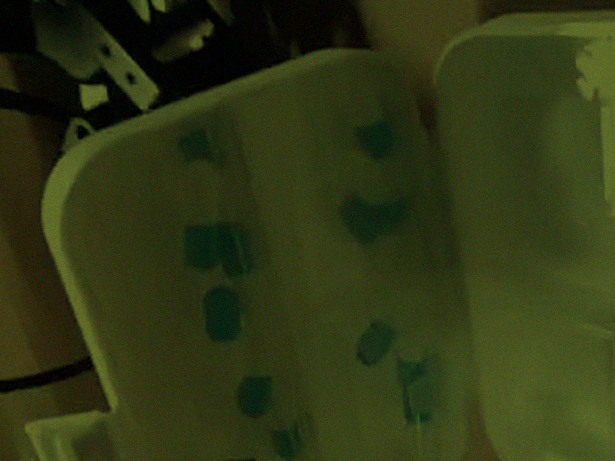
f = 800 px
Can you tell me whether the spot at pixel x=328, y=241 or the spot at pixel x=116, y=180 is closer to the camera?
the spot at pixel x=116, y=180
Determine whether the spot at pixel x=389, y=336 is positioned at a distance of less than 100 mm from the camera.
no
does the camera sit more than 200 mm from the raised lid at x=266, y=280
no
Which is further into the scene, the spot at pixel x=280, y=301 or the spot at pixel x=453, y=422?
the spot at pixel x=453, y=422
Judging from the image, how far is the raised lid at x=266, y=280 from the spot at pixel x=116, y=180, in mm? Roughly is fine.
38 mm
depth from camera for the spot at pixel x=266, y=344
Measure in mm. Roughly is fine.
168 mm
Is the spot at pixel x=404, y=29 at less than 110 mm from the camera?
no
